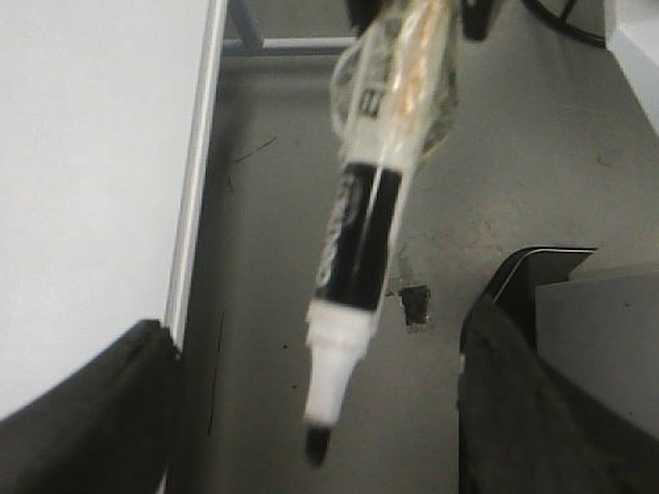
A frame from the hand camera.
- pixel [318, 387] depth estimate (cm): 12.4
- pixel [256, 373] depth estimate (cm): 111.1
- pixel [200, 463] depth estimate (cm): 108.8
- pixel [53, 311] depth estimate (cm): 38.1
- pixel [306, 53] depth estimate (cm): 114.2
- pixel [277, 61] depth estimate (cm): 124.2
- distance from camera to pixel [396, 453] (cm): 104.9
